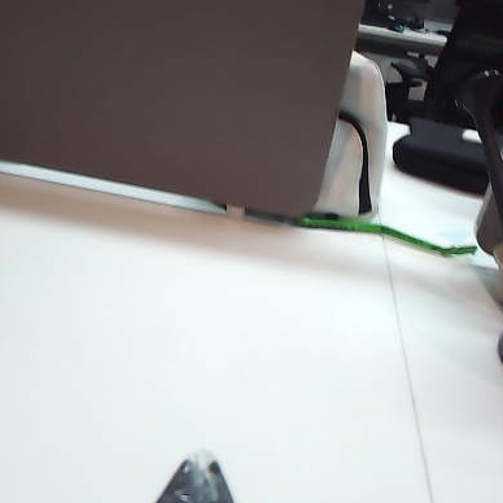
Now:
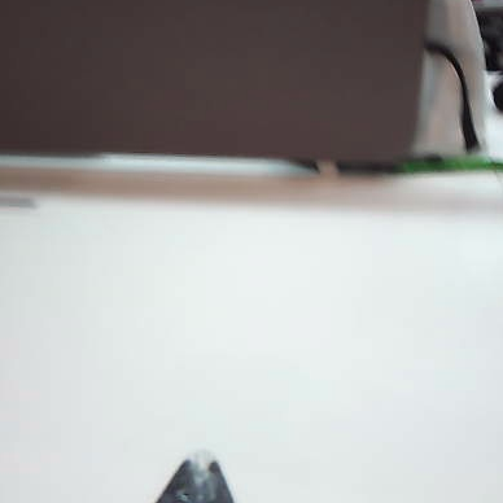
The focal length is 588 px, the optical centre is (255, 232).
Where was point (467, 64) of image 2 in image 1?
[371, 135]
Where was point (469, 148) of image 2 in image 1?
[363, 213]
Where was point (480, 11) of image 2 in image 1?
[399, 42]
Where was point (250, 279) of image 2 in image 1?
[149, 327]
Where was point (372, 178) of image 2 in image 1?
[275, 226]
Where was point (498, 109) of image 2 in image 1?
[396, 166]
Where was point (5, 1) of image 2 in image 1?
out of view
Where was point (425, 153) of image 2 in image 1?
[325, 210]
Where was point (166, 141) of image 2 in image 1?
[83, 161]
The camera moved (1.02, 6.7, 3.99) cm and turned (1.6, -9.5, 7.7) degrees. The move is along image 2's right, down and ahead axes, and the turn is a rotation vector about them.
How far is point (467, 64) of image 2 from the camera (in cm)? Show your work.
In image 1: (371, 135)
Lens distortion: small
With the camera's turn undone = (371, 135) rotated by (-1.6, 9.5, -7.7) degrees = (462, 126)
Shift in y = 126 - 64 = 62 px
Pixels from centre = 126 - 232 = -106 px
Depth = (focal length · move down - pixels from centre · move ahead) / shift = (588 · 6.7 - (-106) · 3.99) / 62 = (3939.6 - (-422.94)) / 62 = 4362.54 / 62 = 70.4 cm
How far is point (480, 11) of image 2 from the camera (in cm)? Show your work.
In image 1: (399, 42)
Lens distortion: small
With the camera's turn undone = (399, 42) rotated by (-1.6, 9.5, -7.7) degrees = (478, 25)
Shift in y = 25 - 11 = 14 px
Pixels from centre = 25 - 232 = -207 px
Depth = (focal length · move down - pixels from centre · move ahead) / shift = (588 · 6.7 - (-207) · 3.99) / 14 = (3939.6 - (-825.93)) / 14 = 4765.53 / 14 = 340.4 cm
